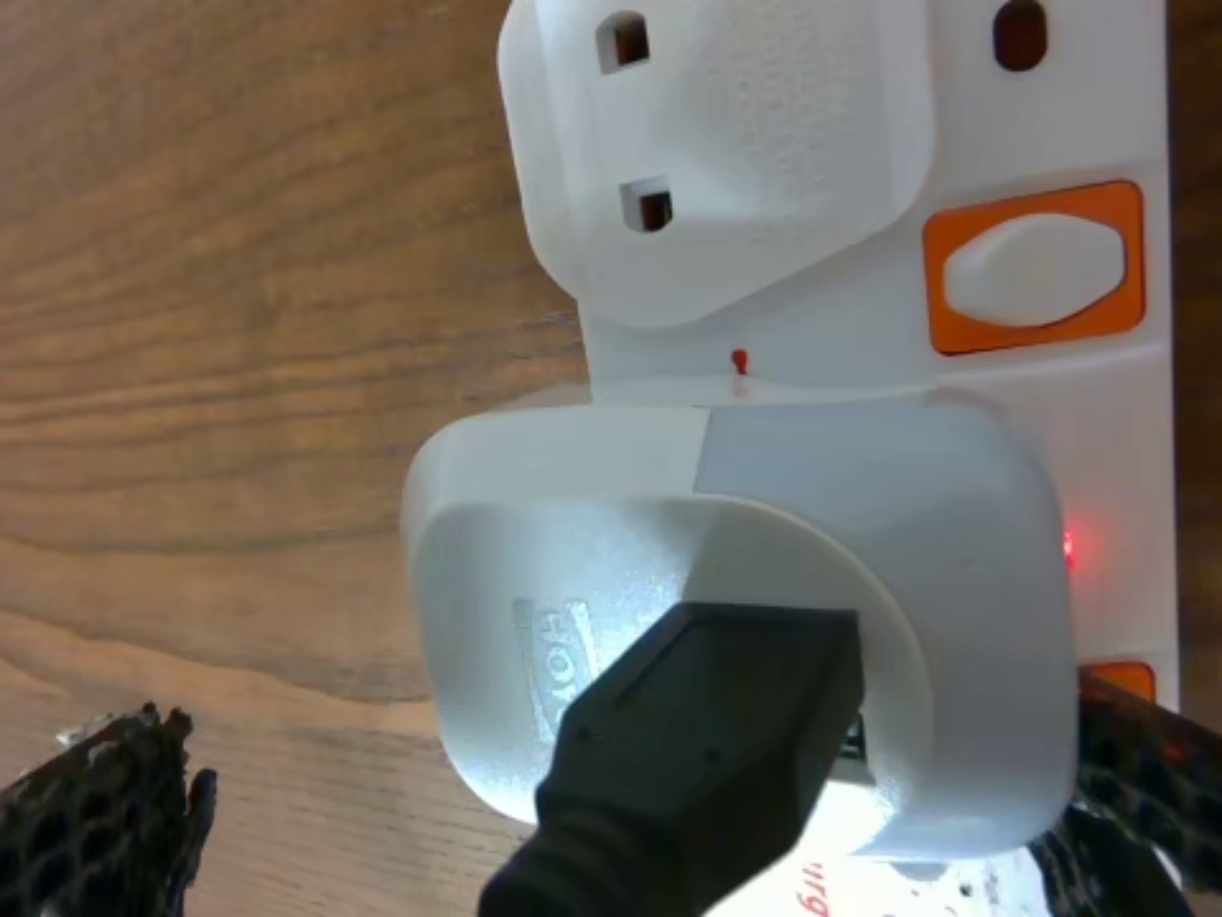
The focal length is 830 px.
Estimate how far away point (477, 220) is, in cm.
14.6
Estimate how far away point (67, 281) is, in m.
0.198
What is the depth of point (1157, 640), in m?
0.097
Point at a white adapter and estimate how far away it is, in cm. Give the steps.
Location: (843, 182)
Edge pixels: (426, 447), (1172, 447)
Span in the image = 1172 - 426 = 746 px
Actual span ~ 8.2 cm
Distance from the camera = focal length * actual span / span in the image = 830 * 8.2 / 746 = 9.1 cm
